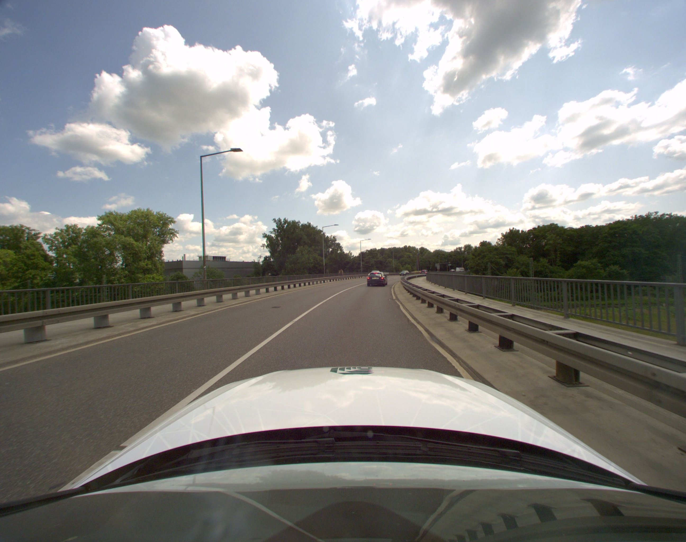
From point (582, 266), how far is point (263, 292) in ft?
269

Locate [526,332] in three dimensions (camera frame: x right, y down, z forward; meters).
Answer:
(2.34, 0.81, 3.36)

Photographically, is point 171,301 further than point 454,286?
No

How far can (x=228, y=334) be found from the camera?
244 inches

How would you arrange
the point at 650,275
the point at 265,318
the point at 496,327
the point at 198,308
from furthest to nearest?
the point at 650,275, the point at 198,308, the point at 265,318, the point at 496,327

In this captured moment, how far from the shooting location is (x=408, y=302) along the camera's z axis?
1170 centimetres

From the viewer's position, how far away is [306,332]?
6.41m

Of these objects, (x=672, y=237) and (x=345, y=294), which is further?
(x=672, y=237)

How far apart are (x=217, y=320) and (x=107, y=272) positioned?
99.6 m

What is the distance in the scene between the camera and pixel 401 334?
248 inches

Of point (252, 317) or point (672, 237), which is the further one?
point (672, 237)

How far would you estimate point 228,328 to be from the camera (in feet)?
22.9

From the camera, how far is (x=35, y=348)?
501 centimetres

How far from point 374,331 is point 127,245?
325 feet

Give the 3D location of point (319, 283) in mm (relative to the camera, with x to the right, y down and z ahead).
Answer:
(-3181, 1597, 28896)

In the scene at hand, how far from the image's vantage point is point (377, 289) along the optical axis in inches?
810

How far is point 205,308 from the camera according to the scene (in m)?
10.2

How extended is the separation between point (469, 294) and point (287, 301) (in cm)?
928

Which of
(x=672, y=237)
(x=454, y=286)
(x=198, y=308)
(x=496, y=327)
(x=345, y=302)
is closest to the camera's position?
(x=496, y=327)

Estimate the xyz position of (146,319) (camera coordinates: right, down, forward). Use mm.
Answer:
(-6158, 1513, 7838)

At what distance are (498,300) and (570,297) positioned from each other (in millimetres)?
4082

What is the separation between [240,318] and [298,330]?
9.48ft

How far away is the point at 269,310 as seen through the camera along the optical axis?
1007cm
